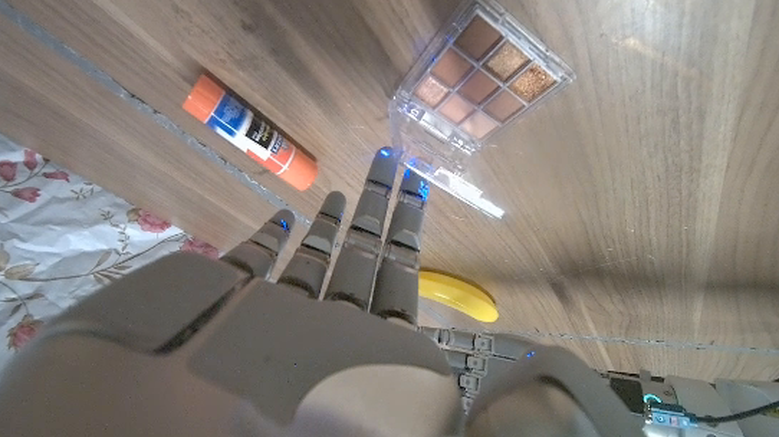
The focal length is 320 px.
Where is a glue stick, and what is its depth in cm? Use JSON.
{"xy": [211, 102], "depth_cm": 22.4}
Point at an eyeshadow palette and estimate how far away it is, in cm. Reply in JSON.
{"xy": [486, 72], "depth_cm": 17.6}
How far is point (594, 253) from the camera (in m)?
0.307
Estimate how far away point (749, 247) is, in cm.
25.0
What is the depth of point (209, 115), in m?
0.227
